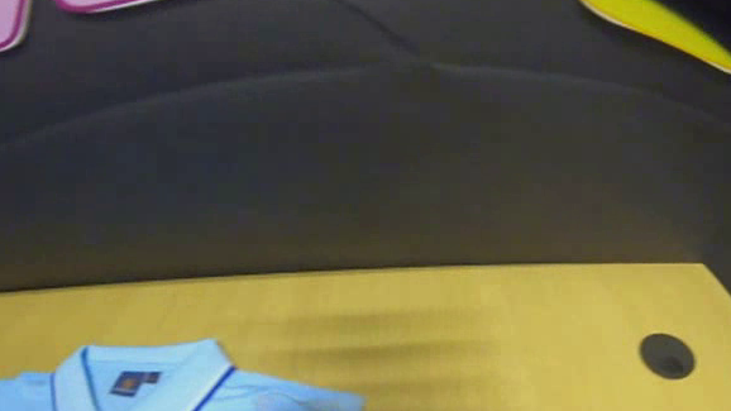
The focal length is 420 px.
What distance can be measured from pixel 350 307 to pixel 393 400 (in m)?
0.12

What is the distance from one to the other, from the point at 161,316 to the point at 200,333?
0.209 feet

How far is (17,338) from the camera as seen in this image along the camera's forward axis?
346 millimetres

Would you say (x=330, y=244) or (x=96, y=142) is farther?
(x=330, y=244)

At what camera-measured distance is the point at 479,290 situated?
1.305ft

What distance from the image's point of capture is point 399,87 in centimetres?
27.8

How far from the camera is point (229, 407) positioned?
254 millimetres

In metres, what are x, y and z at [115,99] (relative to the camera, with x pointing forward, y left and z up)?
(0.253, 0.174, 0.102)

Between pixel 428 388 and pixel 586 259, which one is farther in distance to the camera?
pixel 586 259

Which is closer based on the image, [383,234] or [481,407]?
[481,407]

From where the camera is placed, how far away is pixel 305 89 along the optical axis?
0.897 ft

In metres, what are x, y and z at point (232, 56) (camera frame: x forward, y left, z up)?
(0.249, 0.080, 0.119)

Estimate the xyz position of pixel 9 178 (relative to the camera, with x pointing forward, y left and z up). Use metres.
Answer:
(0.280, 0.329, 0.056)

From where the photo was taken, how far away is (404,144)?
313 mm

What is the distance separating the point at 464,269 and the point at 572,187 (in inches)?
6.18

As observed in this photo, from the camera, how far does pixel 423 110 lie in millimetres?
292

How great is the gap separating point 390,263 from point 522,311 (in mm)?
148

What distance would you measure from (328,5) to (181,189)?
21.3 cm

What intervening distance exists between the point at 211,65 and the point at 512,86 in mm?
208

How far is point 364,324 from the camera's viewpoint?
360 millimetres

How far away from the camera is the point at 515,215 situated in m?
0.37
